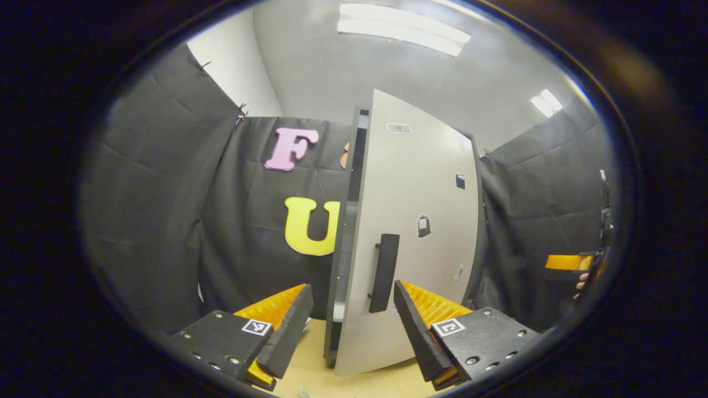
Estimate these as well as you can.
(1) closest to cam between point x=487, y=218 and point x=287, y=232?
Solution: point x=287, y=232
(2) Give an estimate of the distance between point x=297, y=247 and point x=204, y=188.
Solution: 0.668 m
(3) What distance separates point x=211, y=187 from the camera?
Solution: 0.784 m
(4) Camera-to-point x=304, y=194 range?
Solution: 0.903 m
(5) How far is point x=204, y=188 from me, looking through this camera?
Solution: 0.738 m
(6) Measure the straight-line distance from point x=287, y=232 to point x=487, y=218.
Solution: 1.322 m
(7) What is the depth value of point x=310, y=230?
Solution: 0.841 m
(8) is point x=297, y=247 further away than 2 m from cam
Solution: no
